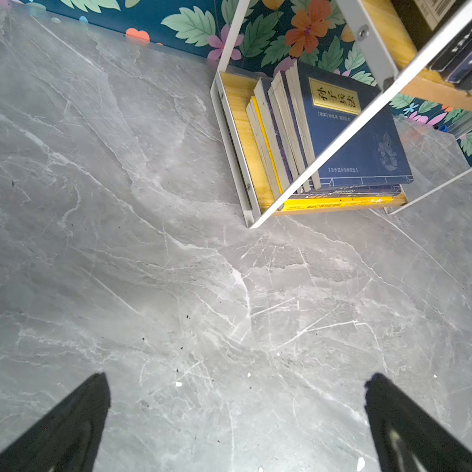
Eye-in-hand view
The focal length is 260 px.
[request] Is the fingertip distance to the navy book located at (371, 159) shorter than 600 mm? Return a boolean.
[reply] true
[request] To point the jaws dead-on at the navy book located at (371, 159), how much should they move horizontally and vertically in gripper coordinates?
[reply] The in-plane displacement from the gripper axis to the navy book located at (371, 159) amounts to 167 mm to the right and 24 mm up.
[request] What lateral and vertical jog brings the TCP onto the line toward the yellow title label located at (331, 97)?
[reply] 112 mm to the right and 88 mm up to line up with the yellow title label located at (331, 97).
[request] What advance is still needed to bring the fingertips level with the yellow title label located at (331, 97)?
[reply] The yellow title label located at (331, 97) is 281 mm ahead.
